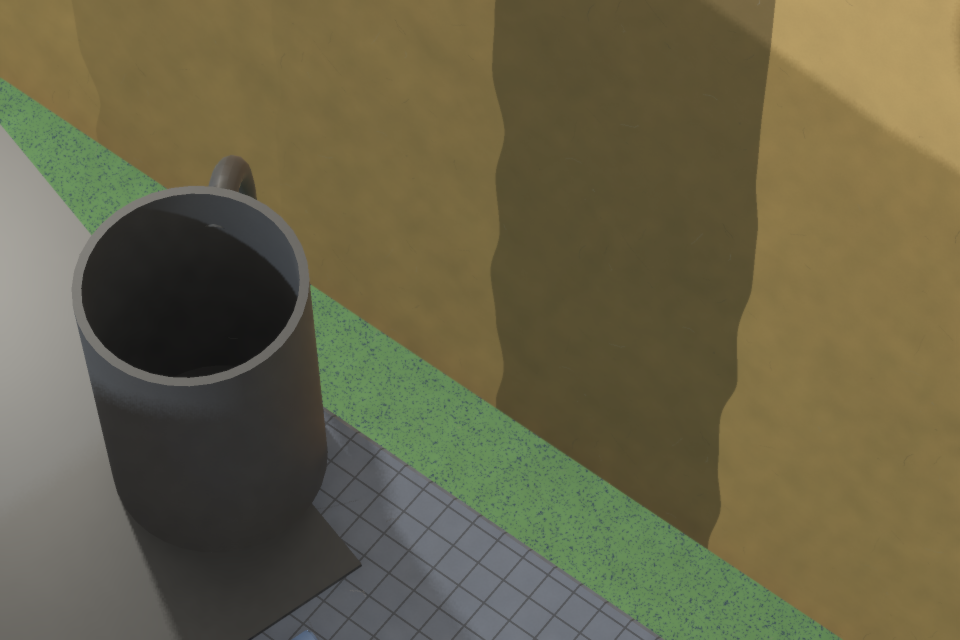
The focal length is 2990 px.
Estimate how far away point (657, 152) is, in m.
1.482
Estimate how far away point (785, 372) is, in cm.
155.7
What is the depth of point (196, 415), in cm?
92.5
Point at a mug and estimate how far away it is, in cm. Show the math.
Position in the image: (199, 318)
Endpoints: (92, 385), (314, 333)
Apparent size = sqrt((314 - 92)^2 + (385 - 333)^2) = 228 px
Actual size: about 7.2 cm
Distance = focal length * actual size / apparent size = 2990 * 7.2 / 228 = 94.4 cm
